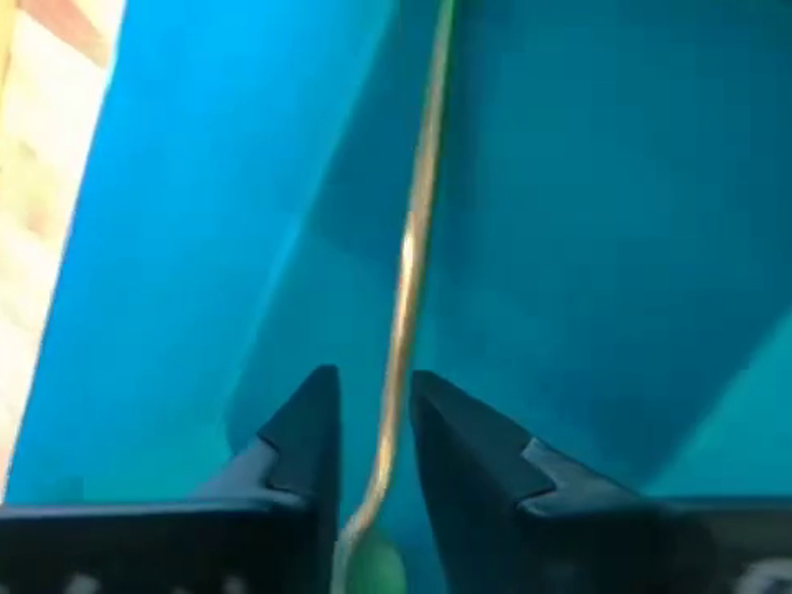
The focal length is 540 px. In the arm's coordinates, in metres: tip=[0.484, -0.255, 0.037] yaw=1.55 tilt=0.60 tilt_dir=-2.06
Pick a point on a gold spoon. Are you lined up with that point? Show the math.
Gold spoon: pixel (408, 263)
Where the gripper would land if lowered straight down: (440, 362)
Offset right in the picture ≈ -0.006 m
Offset up in the picture ≈ 0.025 m
Picture right, in the arm's axes = (cos(yaw), sin(yaw)) = (cos(1.55), sin(1.55)) = (0.021, 1.000)
Picture up, in the arm's axes = (-sin(yaw), cos(yaw)) = (-1.000, 0.021)
Move = offset right × picture right + offset up × picture up = -0.006 × (0.021, 1.000) + 0.025 × (-1.000, 0.021) = (-0.025, -0.005) m
New position = tip + move = (0.484, -0.255) + (-0.025, -0.005) = (0.459, -0.260) m
Distance to move = √((-0.025)² + (-0.005)²) = 0.025 m
Lined up (within 0.02 m)? 0.025 ≥ 0.02, so no
